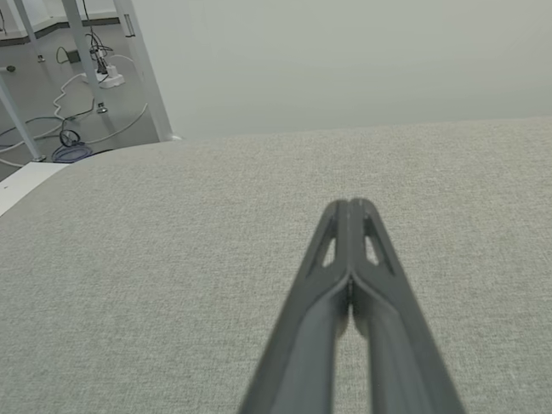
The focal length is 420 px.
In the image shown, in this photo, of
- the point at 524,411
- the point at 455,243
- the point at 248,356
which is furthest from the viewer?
the point at 455,243

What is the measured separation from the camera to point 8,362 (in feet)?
0.906

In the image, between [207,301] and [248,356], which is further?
[207,301]

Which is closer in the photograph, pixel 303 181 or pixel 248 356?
pixel 248 356

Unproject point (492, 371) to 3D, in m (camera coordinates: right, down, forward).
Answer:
(0.112, 0.087, 0.206)

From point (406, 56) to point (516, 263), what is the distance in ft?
1.565

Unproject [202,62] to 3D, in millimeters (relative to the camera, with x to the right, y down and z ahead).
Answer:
(-120, -242, 697)

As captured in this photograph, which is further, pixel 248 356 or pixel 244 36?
pixel 244 36

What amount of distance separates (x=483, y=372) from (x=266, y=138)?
340mm

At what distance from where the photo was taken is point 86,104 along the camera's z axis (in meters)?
1.770

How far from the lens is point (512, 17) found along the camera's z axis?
1.869 feet

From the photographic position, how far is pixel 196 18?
2.138 ft

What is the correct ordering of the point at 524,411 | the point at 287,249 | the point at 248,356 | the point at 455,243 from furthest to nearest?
the point at 287,249 > the point at 455,243 > the point at 248,356 > the point at 524,411

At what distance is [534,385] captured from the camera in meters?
0.196

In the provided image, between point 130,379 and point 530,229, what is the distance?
274 mm

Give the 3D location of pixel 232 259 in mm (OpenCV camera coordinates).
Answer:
(-30, 37, 306)

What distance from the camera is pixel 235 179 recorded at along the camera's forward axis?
0.396 meters

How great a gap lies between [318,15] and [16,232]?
485 millimetres

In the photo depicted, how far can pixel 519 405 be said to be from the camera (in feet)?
0.628

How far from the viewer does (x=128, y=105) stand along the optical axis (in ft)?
5.625

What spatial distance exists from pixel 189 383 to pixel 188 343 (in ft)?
0.083

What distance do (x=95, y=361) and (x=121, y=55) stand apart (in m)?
2.280

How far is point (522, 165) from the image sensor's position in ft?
1.106
